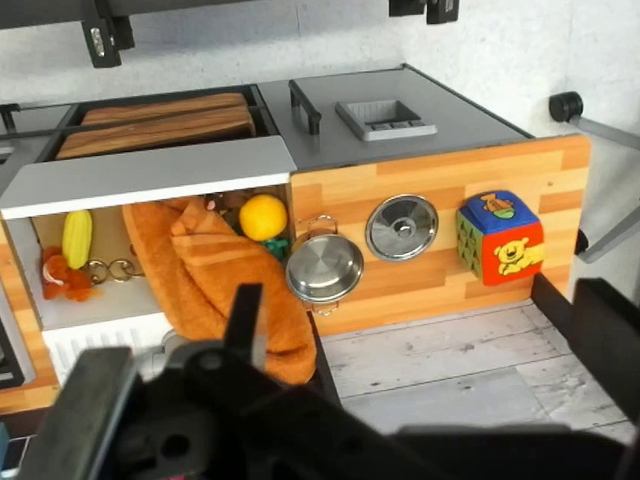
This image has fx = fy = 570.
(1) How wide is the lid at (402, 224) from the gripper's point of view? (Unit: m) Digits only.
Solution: 0.091
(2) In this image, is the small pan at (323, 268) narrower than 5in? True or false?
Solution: true
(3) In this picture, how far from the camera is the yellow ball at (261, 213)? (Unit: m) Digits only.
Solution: 0.696
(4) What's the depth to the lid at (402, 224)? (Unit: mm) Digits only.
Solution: 704
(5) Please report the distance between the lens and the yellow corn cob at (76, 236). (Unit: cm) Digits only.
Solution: 68.3
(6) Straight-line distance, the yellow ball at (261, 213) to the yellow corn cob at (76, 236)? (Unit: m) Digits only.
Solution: 0.224
